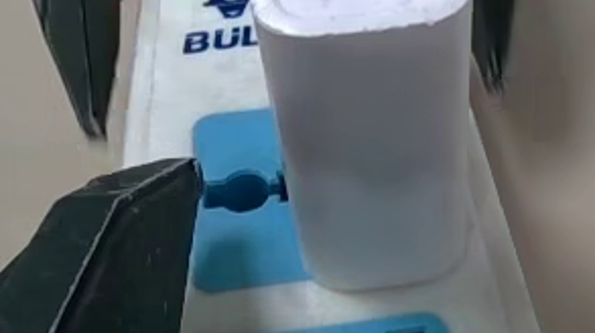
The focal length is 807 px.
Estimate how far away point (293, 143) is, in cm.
9.7
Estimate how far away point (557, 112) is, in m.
0.163
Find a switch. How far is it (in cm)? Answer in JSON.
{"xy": [354, 49], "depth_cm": 8.7}
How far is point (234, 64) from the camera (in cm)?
14.6
